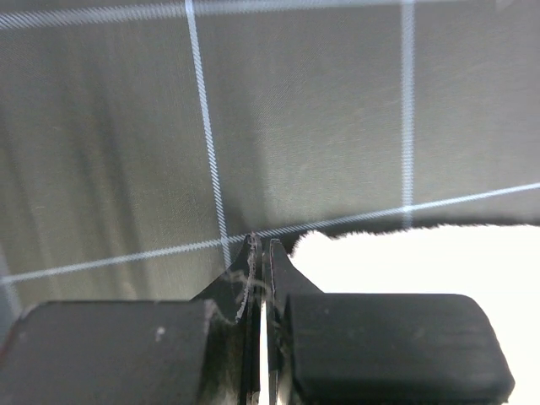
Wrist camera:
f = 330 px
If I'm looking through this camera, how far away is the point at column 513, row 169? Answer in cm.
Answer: 19.9
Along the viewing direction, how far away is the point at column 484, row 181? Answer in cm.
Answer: 19.7
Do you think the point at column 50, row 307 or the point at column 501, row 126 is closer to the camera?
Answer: point at column 50, row 307
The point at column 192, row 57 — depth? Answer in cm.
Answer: 15.0
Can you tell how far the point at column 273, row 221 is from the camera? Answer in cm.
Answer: 17.7
